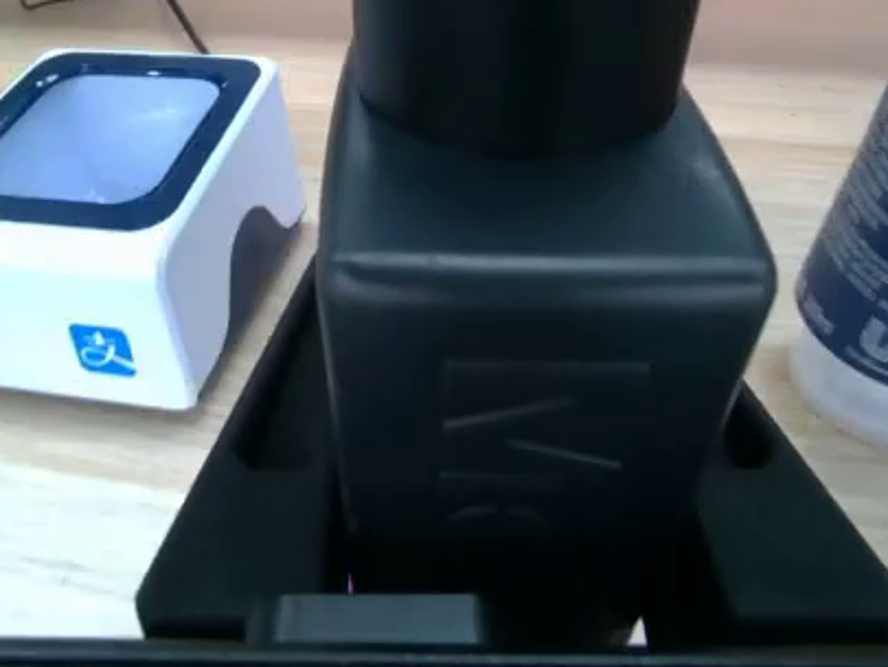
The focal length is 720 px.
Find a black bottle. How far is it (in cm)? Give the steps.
Pixel: (549, 268)
Endpoints: (321, 242), (764, 242)
Apparent span = 764 − 321 = 443 px
True span ≈ 3.6 cm
Distance from the camera = focal length × true span / apparent span = 720 × 3.6 / 443 = 5.9 cm
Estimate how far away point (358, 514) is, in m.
0.072
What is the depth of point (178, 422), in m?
0.217
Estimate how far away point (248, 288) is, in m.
0.238
